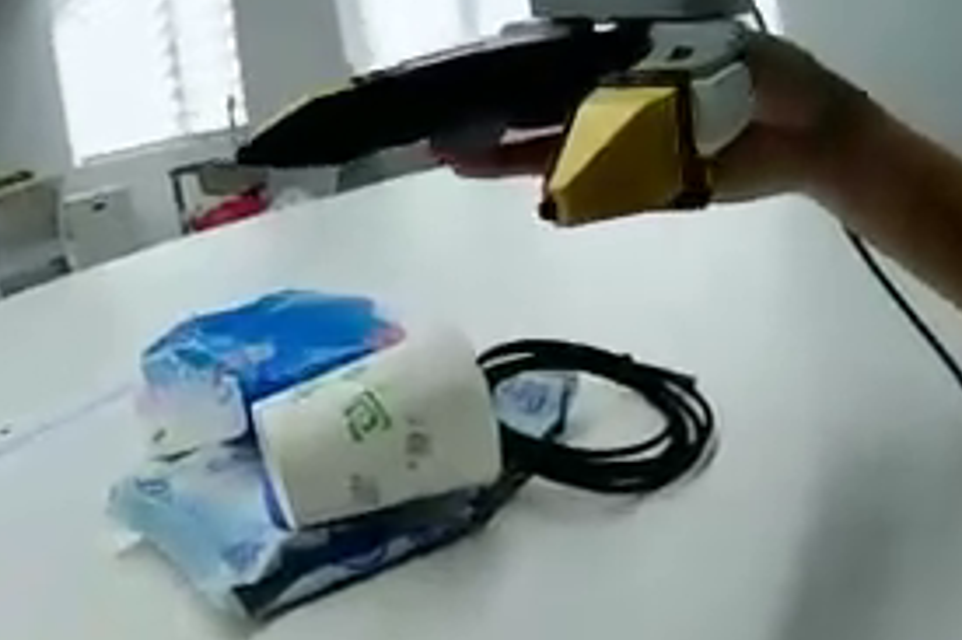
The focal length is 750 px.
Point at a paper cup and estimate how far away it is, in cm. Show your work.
Position in the image: (393, 428)
Endpoints: (264, 454), (492, 398)
Size in the image = √((492 − 264)² + (454 − 398)²) = 235 px
Actual size ≈ 8.8 cm
Depth = focal length × actual size / size in the image = 750 × 8.8 / 235 = 28.1 cm
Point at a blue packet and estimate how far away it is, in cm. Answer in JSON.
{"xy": [246, 351], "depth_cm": 38.7}
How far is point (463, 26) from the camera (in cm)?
254.4
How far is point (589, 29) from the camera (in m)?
0.241
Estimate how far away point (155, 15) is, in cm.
350.3
